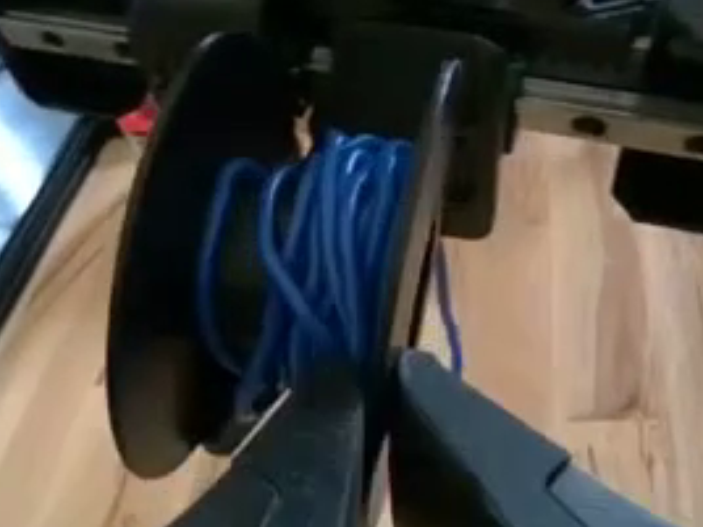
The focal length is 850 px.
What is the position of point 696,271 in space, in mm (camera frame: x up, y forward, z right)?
(-4, 420, 164)

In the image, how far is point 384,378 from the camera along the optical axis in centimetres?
10.1

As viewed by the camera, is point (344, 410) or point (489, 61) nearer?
point (344, 410)

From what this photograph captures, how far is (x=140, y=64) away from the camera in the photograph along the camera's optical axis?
7.68 inches

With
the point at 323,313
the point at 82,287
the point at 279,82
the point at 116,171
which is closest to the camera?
the point at 323,313

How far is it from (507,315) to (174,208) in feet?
1.08

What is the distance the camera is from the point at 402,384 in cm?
9.4

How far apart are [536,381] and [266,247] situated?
0.30 meters

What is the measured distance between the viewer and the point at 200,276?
12.8cm

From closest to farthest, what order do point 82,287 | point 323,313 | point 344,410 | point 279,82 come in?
point 344,410, point 323,313, point 279,82, point 82,287

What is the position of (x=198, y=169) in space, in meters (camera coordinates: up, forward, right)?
(0.015, 0.129, -0.024)

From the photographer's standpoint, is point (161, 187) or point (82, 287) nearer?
point (161, 187)

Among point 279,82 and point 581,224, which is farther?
point 581,224

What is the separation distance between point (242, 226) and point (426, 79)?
6.0 centimetres

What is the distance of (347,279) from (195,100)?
0.135 feet

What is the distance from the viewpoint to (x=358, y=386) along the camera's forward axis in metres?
0.09

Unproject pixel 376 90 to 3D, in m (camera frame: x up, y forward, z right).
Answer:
(0.035, 0.173, 0.005)

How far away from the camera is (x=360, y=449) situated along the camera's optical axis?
0.08 m

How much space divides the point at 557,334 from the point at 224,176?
0.31 m

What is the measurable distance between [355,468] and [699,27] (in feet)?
0.40

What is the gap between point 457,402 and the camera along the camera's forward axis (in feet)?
0.29

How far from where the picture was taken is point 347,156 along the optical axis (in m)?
0.12

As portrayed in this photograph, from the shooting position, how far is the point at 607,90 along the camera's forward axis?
0.576 ft
